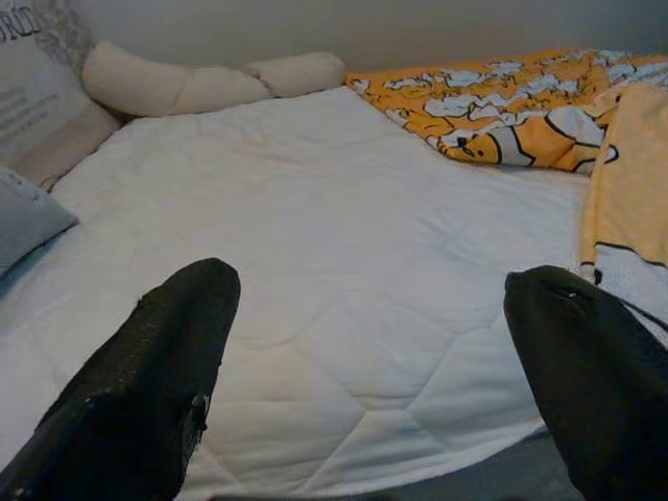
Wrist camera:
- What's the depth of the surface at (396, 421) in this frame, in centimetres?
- 35.8 cm
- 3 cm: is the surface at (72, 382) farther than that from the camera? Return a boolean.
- True
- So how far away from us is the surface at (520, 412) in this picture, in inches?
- 14.2 in
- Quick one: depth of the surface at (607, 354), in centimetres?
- 6.8 cm
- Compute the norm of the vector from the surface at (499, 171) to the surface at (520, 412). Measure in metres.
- 0.404 m
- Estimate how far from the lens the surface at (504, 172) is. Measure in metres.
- 0.651 m
